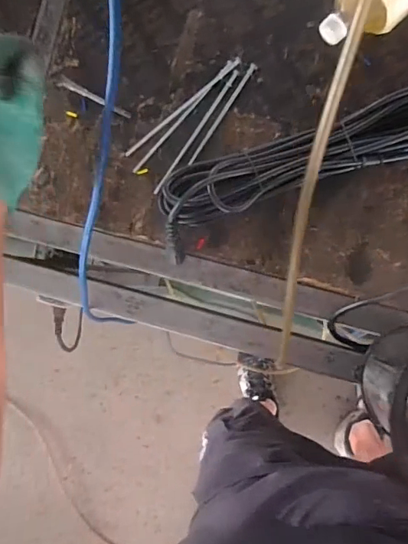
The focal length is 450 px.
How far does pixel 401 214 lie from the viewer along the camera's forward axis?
55.9cm

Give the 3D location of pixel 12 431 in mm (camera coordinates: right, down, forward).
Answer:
(-599, 495, 1461)

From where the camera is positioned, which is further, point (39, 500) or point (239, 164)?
point (39, 500)

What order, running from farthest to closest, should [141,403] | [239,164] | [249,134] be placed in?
[141,403], [249,134], [239,164]

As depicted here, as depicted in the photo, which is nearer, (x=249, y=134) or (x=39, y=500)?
(x=249, y=134)

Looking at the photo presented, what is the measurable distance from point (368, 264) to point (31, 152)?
40.3 cm

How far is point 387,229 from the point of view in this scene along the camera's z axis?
55.9cm

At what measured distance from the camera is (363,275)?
55.5cm

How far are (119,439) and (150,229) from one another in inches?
39.76

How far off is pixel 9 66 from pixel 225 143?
28.8 cm

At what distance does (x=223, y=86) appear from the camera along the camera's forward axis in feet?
1.902

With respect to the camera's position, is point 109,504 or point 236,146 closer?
point 236,146

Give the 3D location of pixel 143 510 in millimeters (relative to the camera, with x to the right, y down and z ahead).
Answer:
(-190, 748, 1476)

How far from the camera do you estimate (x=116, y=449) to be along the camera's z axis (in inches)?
55.88

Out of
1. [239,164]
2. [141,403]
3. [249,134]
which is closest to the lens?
[239,164]

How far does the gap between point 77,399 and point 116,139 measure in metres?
1.092

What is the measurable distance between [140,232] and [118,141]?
0.126m

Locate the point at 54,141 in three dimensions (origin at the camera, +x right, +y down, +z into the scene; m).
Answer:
(-0.200, -0.177, 0.603)

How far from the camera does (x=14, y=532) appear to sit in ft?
4.726

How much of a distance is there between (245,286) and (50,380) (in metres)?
1.106

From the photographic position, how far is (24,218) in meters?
0.618

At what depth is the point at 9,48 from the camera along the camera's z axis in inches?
14.32

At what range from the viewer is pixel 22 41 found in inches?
14.69
